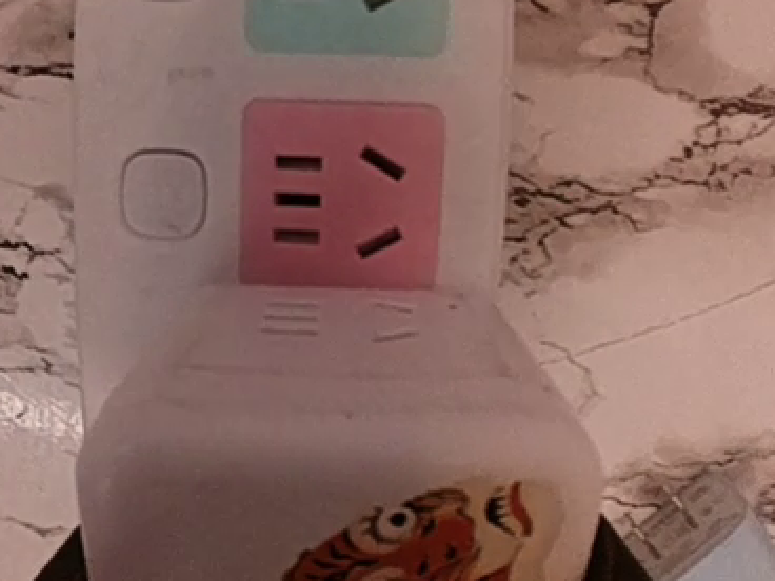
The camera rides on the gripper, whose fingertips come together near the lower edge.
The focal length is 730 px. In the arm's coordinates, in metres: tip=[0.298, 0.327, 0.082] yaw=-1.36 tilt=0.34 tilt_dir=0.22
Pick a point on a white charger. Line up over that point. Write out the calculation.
White charger: at (342, 485)
Spot straight below the gripper: (311, 554)
Error right in the image ≈ 0.002 m
Error up in the image ≈ 0.025 m
Image right, in the arm's axes = (cos(yaw), sin(yaw)) = (cos(-1.36), sin(-1.36)) = (0.209, -0.978)
Image up, in the arm's axes = (-sin(yaw), cos(yaw)) = (0.978, 0.209)
Move = error right × image right + error up × image up = 0.002 × (0.209, -0.978) + 0.025 × (0.978, 0.209) = (0.025, 0.003) m
Goal = tip + move = (0.298, 0.327) + (0.025, 0.003) = (0.323, 0.330) m
Distance to move = √(0.025² + 0.003²) = 0.025 m
Already lined up (within 0.02 m)? 0.025 ≥ 0.02, so no
